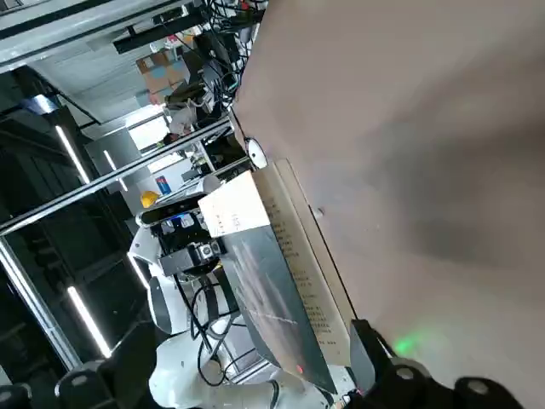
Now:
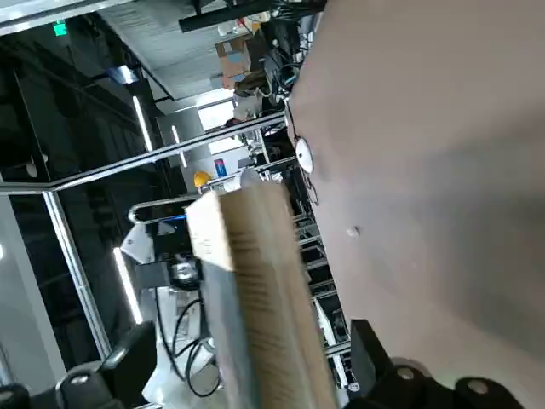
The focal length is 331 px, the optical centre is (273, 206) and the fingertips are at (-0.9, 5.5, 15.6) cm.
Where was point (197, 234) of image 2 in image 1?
[220, 215]
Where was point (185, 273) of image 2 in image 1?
[207, 253]
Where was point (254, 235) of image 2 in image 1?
[274, 201]
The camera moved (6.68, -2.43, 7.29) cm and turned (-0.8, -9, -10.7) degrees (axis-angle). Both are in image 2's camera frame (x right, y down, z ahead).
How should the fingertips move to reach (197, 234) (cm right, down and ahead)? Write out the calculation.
In image 1: (220, 215)
Lens distortion: small
Without the rotation = (220, 215) rotated by (0.8, 9, 10.7) degrees = (272, 205)
Disparity in x = 272 − 197 = 75 px
Pixels from centre = 272 − 273 = -1 px
Depth = (focal length × move right − pixels from centre × move ahead) ÷ disparity = (331 × 6.68 − (-1) × 7.29) ÷ 75 = (2211.08 − (-7.29)) ÷ 75 = 2218.37 ÷ 75 = 29.6 cm
Right of the camera = (x − centre x) × depth ÷ focal length = (197 − 273) × 29.6 ÷ 331 = -6.8 cm
Down from the camera = (y − centre y) × depth ÷ focal length = (234 − 206) × 29.6 ÷ 331 = 2.5 cm
Offset = (right, down, depth) − fingertips = (-6.8, 2.5, 29.6) − (-0.9, 5.5, 15.6) = (-5.9, -3.0, 14.0) cm
Would the fingertips close on that exact spot? no
